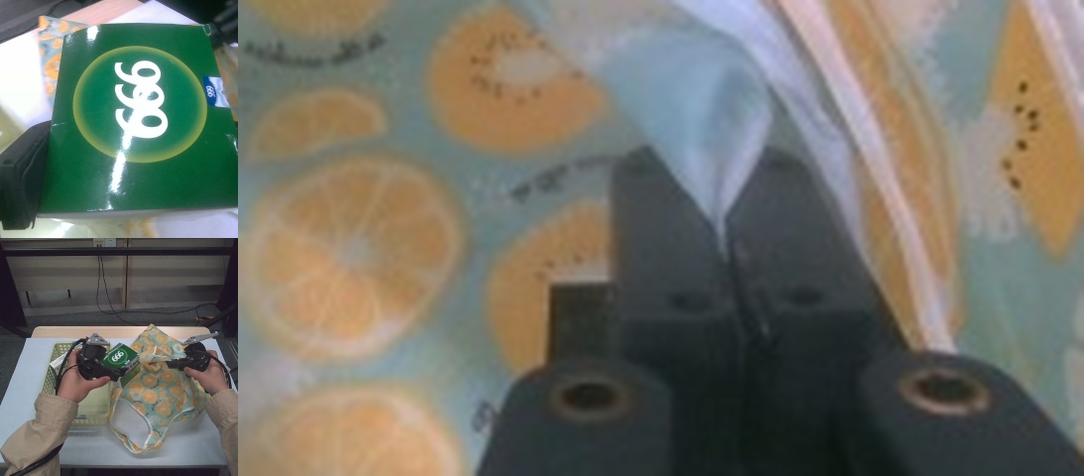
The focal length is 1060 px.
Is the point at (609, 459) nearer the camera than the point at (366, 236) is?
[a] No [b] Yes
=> b
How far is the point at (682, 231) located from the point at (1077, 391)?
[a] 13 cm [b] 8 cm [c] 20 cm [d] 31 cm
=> a
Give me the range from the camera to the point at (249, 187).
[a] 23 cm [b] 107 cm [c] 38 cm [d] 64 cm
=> a
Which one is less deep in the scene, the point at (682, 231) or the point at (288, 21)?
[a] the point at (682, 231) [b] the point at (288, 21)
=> a
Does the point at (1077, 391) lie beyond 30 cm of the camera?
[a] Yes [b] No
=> b
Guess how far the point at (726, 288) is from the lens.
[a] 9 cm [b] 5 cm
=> a
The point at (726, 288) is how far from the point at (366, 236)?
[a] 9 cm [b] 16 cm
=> b
